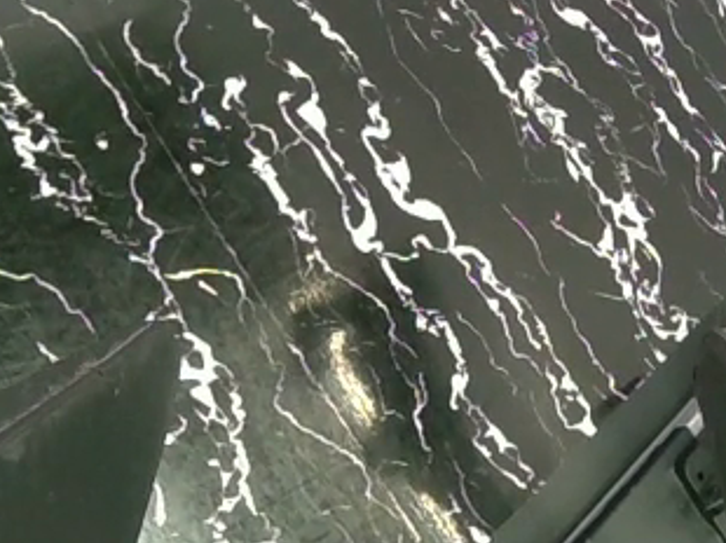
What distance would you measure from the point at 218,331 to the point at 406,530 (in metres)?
0.144

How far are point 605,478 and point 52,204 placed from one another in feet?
1.162

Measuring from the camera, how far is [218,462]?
45.3 cm

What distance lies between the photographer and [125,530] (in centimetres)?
13.3

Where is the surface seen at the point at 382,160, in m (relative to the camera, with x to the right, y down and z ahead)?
(0.012, -0.067, 0.545)

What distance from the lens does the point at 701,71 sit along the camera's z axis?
0.713 meters

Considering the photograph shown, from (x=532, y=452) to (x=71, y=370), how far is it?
1.473 feet

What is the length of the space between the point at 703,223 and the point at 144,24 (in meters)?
0.418

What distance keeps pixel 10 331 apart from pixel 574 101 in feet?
1.312

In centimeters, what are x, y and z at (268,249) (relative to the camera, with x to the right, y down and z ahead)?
(-5.0, -1.2, 49.5)

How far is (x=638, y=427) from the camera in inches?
22.82

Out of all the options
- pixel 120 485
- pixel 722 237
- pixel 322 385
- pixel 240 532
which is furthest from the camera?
pixel 722 237

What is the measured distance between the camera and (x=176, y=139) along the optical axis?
48.8cm

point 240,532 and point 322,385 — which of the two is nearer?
point 240,532

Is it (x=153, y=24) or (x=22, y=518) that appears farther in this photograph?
(x=153, y=24)

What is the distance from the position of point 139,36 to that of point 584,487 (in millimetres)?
365

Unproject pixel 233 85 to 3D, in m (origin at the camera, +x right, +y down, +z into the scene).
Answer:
(-0.072, -0.104, 0.512)

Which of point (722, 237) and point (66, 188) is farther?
point (722, 237)

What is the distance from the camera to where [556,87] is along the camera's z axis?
62.9 centimetres

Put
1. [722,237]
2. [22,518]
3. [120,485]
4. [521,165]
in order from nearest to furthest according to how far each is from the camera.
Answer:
1. [22,518]
2. [120,485]
3. [521,165]
4. [722,237]

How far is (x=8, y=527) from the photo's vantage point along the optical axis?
0.322 ft

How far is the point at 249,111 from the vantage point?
1.682 feet

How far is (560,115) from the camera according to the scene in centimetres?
62.5
